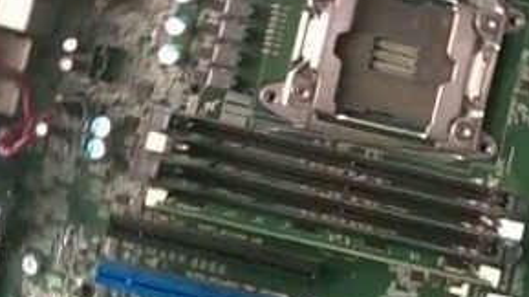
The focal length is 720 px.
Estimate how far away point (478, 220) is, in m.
0.31
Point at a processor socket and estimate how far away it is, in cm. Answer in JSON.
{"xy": [394, 57], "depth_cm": 31.1}
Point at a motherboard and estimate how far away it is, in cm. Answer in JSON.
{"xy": [350, 63], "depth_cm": 30.9}
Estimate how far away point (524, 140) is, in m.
0.31
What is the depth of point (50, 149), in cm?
31.0
